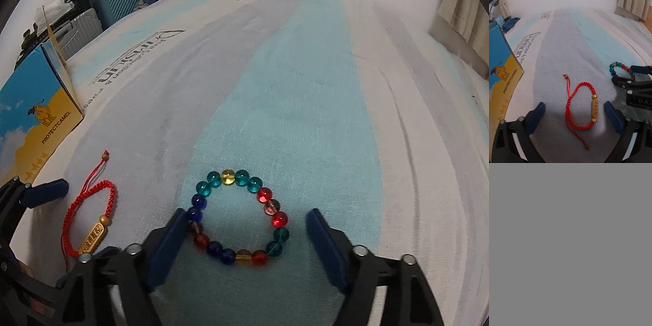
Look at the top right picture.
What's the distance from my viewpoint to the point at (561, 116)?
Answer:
Roughly 10.0 cm.
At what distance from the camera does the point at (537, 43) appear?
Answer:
Roughly 22.5 cm.
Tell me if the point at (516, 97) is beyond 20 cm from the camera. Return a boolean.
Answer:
False
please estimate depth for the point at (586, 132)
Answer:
Roughly 8.7 cm.
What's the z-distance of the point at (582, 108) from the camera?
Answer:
Roughly 10.6 cm.
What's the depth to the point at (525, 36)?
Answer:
Roughly 29.0 cm.
